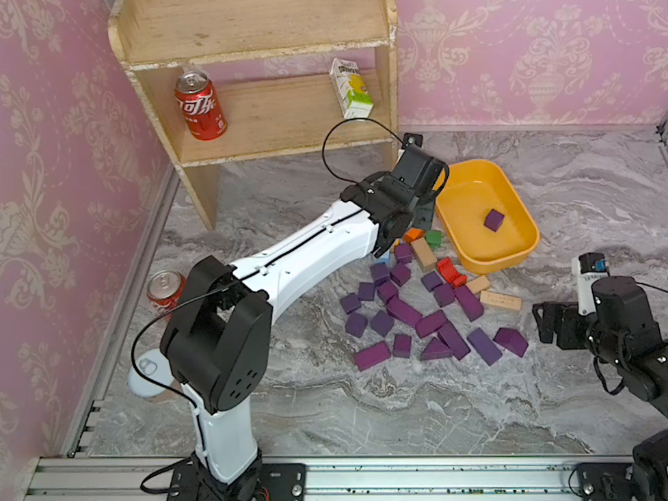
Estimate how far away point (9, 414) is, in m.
0.725
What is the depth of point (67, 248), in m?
0.852
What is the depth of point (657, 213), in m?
1.076
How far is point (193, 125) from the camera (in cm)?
88.3
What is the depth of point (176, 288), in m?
0.850
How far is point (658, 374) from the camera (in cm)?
59.8
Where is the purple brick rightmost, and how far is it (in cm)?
(511, 340), 88.0 cm
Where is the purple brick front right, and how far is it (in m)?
(488, 350), 0.887 m
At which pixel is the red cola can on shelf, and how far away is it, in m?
(198, 100), 0.839 m
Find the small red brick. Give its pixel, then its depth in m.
(446, 267), 0.981 m
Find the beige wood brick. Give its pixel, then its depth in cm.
(424, 253), 98.9 cm
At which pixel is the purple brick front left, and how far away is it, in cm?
(364, 358), 88.1 cm
